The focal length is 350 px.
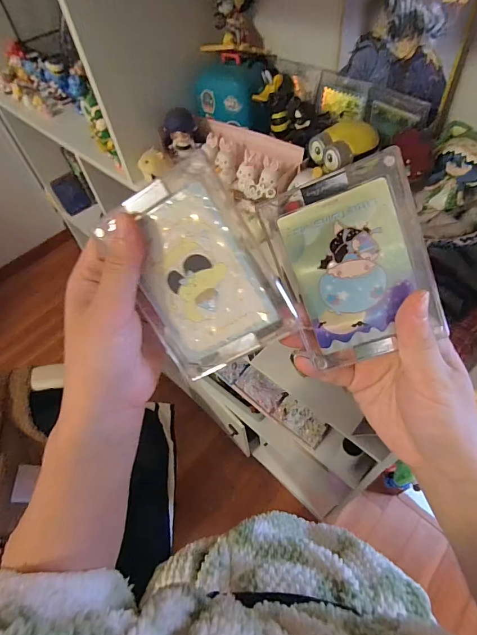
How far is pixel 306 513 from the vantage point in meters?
1.31

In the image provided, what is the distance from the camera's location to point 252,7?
476 millimetres

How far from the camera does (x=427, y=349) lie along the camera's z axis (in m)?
0.19

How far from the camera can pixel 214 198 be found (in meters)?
0.51

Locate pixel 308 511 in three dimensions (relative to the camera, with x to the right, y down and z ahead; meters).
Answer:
(0.258, 0.714, 1.298)

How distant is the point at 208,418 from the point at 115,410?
4.603ft

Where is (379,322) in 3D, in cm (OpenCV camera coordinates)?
(8.3, 0.3, 20.8)

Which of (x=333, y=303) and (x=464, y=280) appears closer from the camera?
(x=333, y=303)

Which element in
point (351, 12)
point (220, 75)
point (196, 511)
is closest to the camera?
point (351, 12)

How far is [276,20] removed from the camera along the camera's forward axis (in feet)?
1.57

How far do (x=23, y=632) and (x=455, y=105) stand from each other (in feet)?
1.86

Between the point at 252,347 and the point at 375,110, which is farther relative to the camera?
the point at 375,110

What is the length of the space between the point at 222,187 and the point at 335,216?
334 millimetres

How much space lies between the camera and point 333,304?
209mm

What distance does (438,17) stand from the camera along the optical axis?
1.098 ft

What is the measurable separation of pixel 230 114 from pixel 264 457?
47.06 inches

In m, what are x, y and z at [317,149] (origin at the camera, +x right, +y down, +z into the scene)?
(0.090, -0.191, 0.399)

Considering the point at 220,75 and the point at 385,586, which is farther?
the point at 220,75

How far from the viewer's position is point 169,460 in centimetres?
107.9

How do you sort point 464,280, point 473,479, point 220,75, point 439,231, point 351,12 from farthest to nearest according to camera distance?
point 220,75 > point 351,12 > point 439,231 > point 464,280 > point 473,479

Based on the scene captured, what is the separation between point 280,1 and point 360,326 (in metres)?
0.49

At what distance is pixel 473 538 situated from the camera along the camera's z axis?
0.23 meters

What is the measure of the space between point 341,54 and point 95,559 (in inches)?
22.28
